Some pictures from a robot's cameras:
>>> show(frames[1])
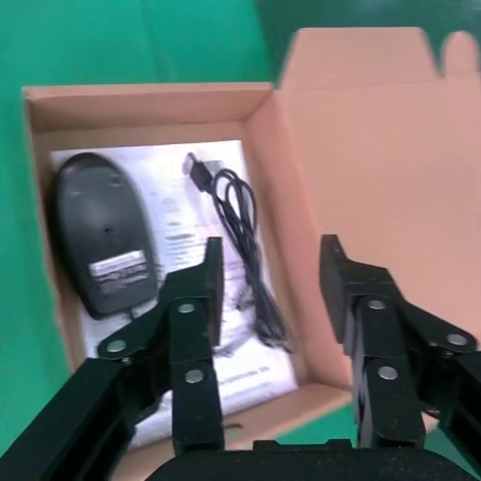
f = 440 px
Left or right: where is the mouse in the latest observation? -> Left
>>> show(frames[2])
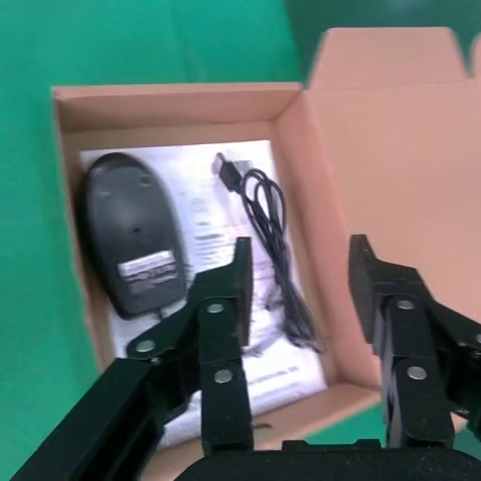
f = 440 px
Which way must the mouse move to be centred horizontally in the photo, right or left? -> Right
